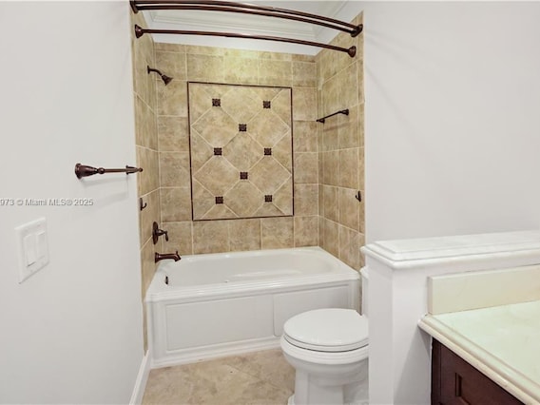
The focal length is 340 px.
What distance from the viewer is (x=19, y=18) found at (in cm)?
83

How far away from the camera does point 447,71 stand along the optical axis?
161 cm

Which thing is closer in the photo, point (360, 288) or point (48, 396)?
point (48, 396)

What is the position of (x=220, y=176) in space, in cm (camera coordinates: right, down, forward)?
(-47, -24, 318)

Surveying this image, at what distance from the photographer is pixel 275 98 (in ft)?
10.6

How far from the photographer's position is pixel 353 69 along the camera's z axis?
2542 millimetres

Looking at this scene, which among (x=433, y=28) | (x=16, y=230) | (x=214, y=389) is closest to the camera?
(x=16, y=230)

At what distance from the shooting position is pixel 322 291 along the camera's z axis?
2.52m

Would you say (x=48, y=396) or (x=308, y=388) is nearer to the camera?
(x=48, y=396)

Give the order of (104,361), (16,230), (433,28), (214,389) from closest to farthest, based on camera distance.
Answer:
(16,230)
(104,361)
(433,28)
(214,389)

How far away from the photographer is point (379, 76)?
221 centimetres

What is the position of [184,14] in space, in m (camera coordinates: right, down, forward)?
(-0.71, -1.57, 2.86)

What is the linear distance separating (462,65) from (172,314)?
2186mm

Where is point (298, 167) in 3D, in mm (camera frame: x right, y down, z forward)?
(283, -338, 3326)

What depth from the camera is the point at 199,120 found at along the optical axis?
122 inches

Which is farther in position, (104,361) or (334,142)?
(334,142)

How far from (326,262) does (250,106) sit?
159cm

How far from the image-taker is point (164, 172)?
10.0 feet

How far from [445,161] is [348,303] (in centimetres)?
136

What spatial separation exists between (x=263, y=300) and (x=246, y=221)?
3.32ft

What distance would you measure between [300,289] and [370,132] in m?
1.21

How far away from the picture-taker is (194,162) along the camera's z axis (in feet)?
10.2

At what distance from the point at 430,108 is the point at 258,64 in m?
1.89
